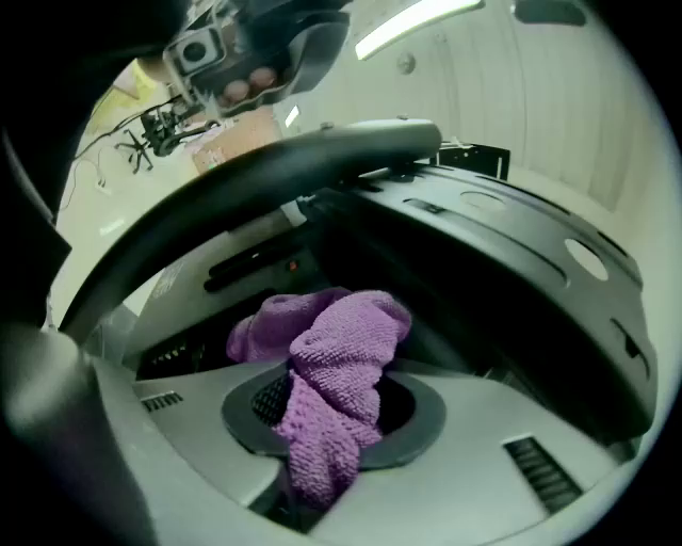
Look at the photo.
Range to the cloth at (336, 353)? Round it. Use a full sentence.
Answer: The scene depth at the cloth at (336, 353) is 3in.
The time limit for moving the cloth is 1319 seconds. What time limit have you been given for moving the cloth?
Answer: 1319 seconds
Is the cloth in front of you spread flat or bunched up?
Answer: The cloth is bunched up and twisted.
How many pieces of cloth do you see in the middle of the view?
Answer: One
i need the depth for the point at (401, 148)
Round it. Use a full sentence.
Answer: The photo places the point at (401, 148) at a depth of 6in.
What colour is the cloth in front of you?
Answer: Purple
